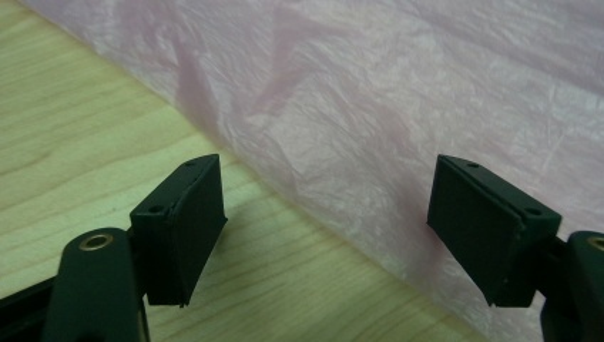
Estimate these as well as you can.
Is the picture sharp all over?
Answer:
No, it looks somewhat soft and grainy, especially toward the top.
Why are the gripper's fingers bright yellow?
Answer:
They aren't yellow; they're black.
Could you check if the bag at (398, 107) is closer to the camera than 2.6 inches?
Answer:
no
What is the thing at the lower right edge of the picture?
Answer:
A black gripper finger
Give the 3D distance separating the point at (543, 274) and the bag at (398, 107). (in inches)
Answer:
3.3
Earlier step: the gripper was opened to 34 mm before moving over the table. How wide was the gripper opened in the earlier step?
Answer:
The gripper was opened to 34 mm.
